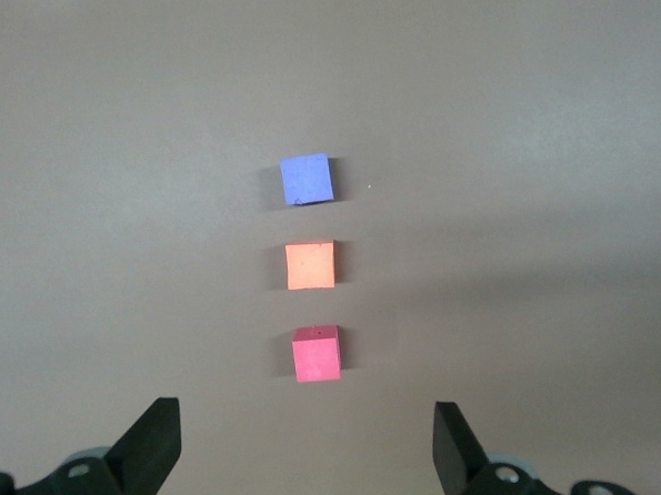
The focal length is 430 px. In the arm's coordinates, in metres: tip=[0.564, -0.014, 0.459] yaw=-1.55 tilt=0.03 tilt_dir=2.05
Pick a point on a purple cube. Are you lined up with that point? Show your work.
Purple cube: pixel (307, 177)
Where the gripper would land: (334, 279)
Gap right in the image: about -0.031 m
Gap up in the image: about 0.134 m
Image right, in the arm's axes = (cos(yaw), sin(yaw)) = (cos(-1.55), sin(-1.55)) = (0.021, -1.000)
Image up, in the arm's axes = (-sin(yaw), cos(yaw)) = (1.000, 0.021)
Move = gap right * image right + gap up * image up = -0.031 * (0.021, -1.000) + 0.134 * (1.000, 0.021) = (0.133, 0.034) m
New position = tip + move = (0.564, -0.014) + (0.133, 0.034) = (0.697, 0.020) m
Distance to move = sqrt(0.133^2 + 0.034^2) = 0.137 m
Lined up (within 0.02 m)? 0.137 >= 0.02, so no
